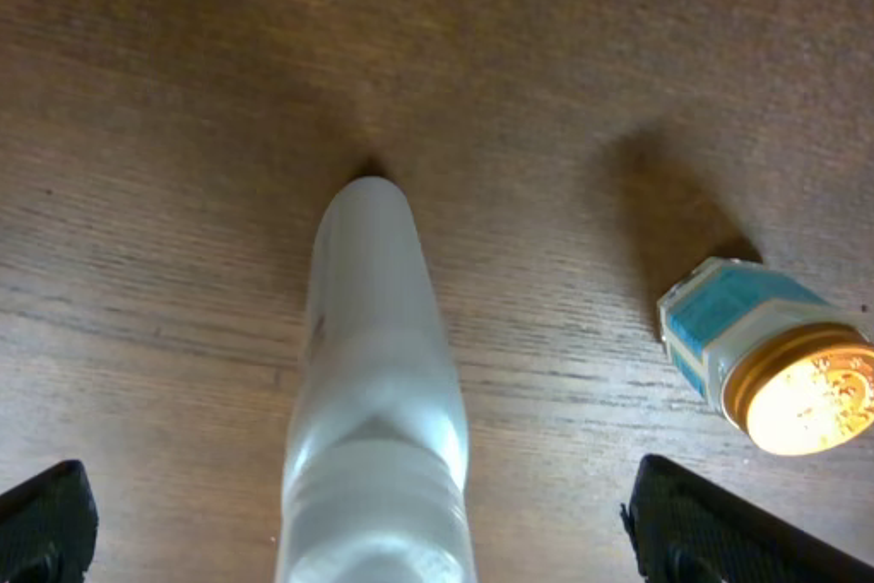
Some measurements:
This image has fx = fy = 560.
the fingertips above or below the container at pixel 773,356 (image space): Below.
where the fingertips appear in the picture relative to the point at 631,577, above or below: Above.
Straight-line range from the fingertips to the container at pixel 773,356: 0.121m.
